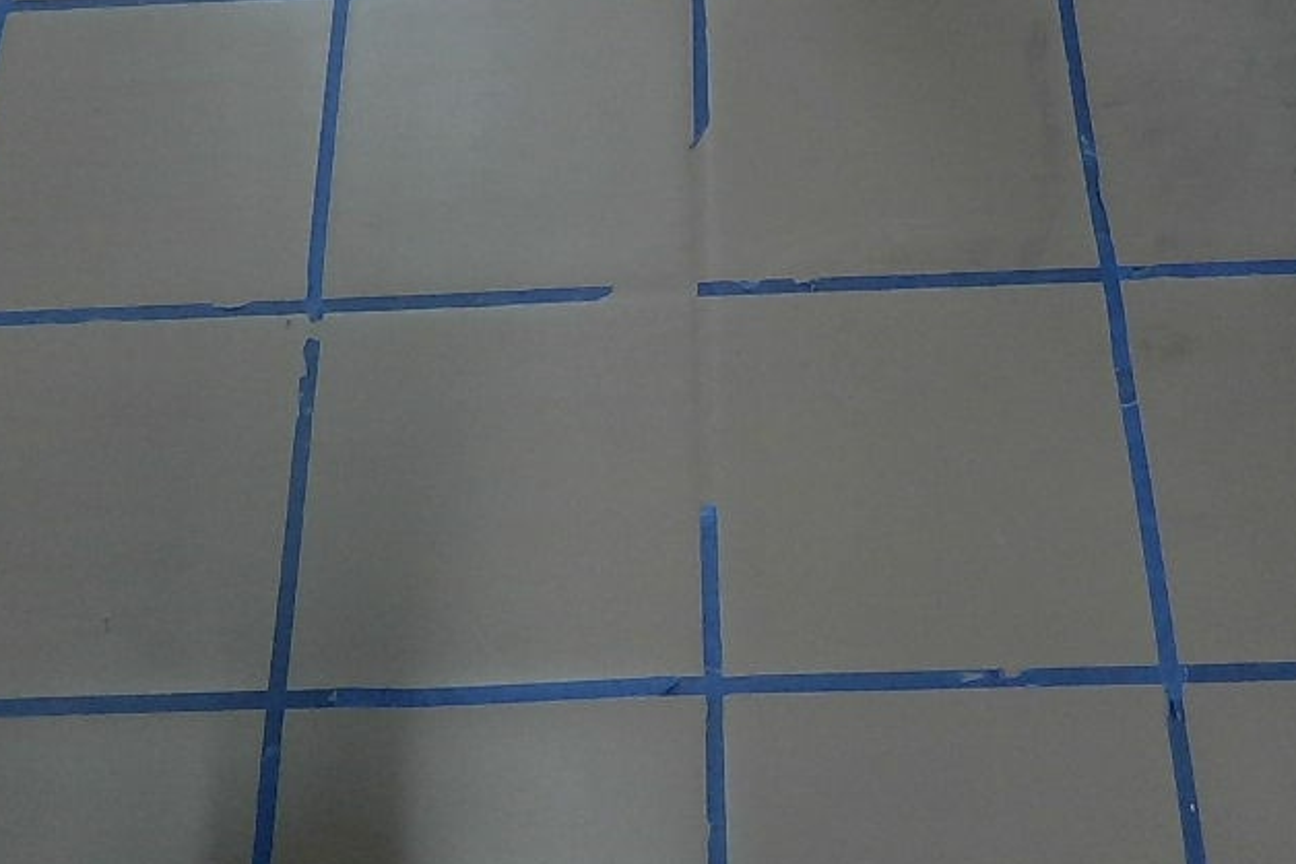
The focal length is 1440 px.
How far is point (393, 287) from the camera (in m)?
0.900
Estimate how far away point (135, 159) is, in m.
0.945
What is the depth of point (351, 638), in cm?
80.5
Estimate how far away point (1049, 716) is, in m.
0.769
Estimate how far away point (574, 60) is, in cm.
95.9
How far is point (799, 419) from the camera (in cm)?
84.6
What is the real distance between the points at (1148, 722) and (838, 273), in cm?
30.8
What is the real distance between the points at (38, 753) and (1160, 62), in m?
0.793
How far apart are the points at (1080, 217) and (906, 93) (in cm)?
13.8
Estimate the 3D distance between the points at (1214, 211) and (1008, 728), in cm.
34.5
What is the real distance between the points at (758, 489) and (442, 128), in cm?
31.8
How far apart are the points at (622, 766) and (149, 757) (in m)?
0.259
